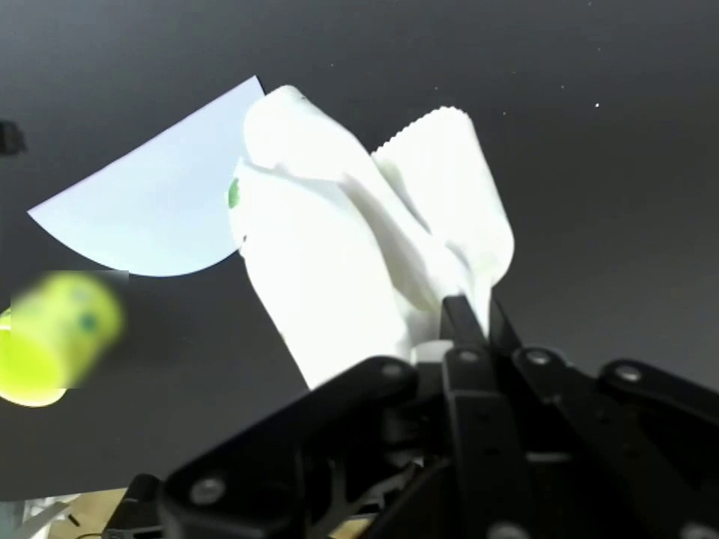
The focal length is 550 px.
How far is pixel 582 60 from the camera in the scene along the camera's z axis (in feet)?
1.315

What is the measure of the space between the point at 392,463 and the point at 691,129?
410 mm

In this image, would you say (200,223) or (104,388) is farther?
(104,388)

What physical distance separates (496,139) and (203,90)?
238 mm

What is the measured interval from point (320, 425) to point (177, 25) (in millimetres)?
411

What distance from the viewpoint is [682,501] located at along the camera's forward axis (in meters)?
0.074

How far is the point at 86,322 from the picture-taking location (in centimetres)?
51.1

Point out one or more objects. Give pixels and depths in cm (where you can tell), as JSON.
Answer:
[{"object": "white towel", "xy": [333, 261]}, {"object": "mug", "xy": [31, 366], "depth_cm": 49.8}]

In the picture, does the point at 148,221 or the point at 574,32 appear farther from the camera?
the point at 148,221

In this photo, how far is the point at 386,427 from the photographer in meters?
0.119

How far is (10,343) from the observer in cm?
49.3

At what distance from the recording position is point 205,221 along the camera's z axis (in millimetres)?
499

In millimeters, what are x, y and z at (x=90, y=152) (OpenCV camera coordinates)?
(-232, -101, 482)

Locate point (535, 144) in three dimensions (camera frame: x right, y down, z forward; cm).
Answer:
(13.9, -9.9, 43.3)

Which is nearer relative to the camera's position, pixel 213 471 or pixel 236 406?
pixel 213 471

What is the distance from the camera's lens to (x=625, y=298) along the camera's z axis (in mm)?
488

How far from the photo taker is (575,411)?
99 mm

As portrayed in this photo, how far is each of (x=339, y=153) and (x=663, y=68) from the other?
0.321 m
